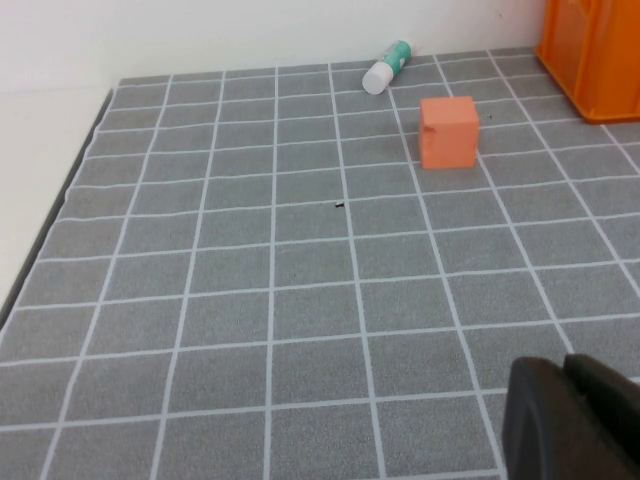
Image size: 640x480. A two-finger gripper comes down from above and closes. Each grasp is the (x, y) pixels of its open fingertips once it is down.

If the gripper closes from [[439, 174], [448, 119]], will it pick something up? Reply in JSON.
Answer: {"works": true}

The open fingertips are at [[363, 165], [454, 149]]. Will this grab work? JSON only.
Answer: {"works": false, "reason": "finger_hits_object"}

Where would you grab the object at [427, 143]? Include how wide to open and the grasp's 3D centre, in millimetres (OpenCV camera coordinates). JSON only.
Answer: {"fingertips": [[404, 146], [487, 144]], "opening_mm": 59, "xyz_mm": [94, -75, 440]}

